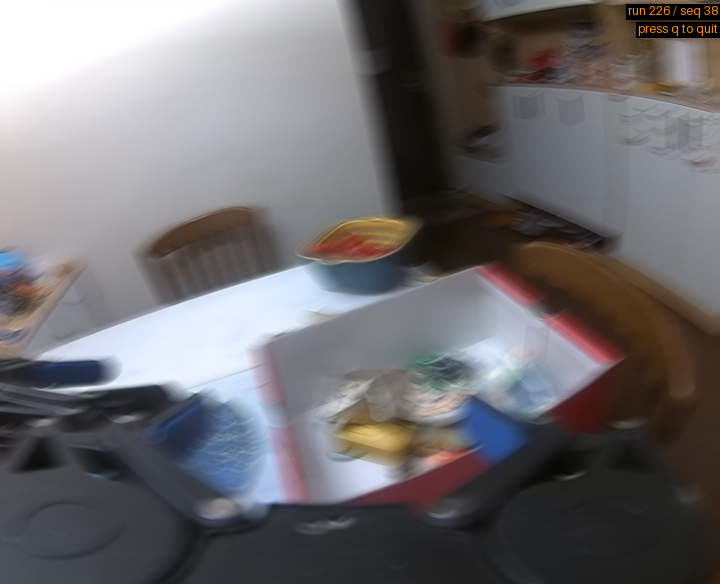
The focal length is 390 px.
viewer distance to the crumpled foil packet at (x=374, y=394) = 0.4 meters
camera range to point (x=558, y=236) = 2.3 meters
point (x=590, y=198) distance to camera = 1.9 meters
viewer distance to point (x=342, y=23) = 1.2 meters
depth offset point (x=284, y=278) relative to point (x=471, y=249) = -1.7 meters
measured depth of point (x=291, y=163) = 1.4 meters
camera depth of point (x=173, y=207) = 1.3 meters
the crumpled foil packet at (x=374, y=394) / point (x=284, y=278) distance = 0.5 meters
